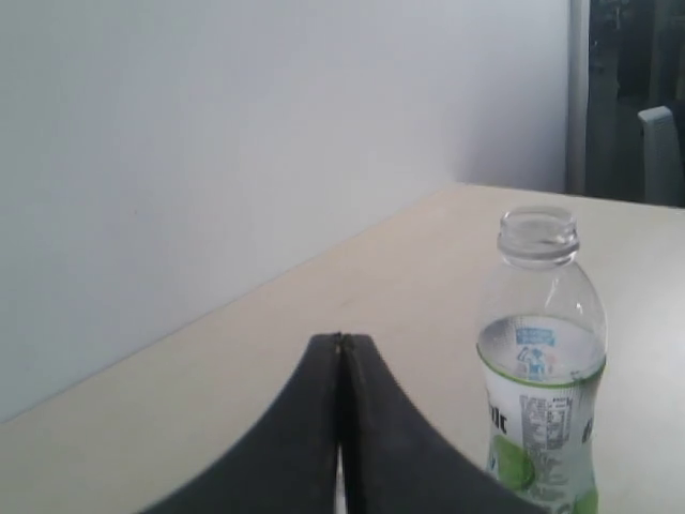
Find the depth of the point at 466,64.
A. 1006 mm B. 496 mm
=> A
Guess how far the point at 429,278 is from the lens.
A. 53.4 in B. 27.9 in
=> B
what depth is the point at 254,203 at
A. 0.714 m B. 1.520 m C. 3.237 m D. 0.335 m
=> A
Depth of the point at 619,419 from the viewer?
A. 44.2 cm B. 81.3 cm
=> A
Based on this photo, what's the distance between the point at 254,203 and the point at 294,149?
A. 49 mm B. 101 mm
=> B
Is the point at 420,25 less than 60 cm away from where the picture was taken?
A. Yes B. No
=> B
